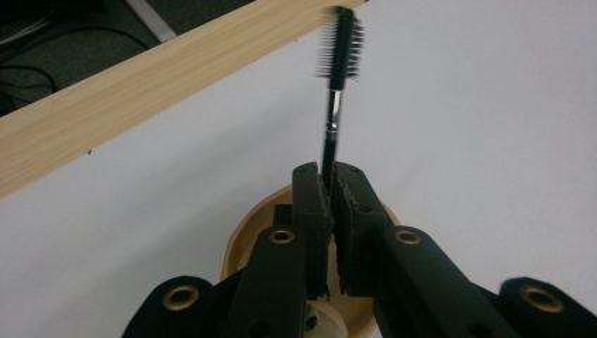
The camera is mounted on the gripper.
Distance of the surface at <110, 172> from the lens, in cm? -> about 22.1 cm
Please report the distance between the lens and the surface at <85, 141>. Use cm. -> about 25.5 cm
What distance is the surface at <458, 145> from the camera at, in cm? -> about 24.3 cm
Distance from the surface at <72, 138> to the surface at <548, 54>, in cm? -> about 44.5 cm
Is the surface at <72, 138> in excess of 11 cm from the lens? -> yes
Measure the straight-line distance from the surface at <458, 145> to the surface at <320, 71>. Use cm. -> about 13.2 cm
Please tell me the depth of the surface at <548, 54> as seen from the camera. Use cm. -> about 29.7 cm
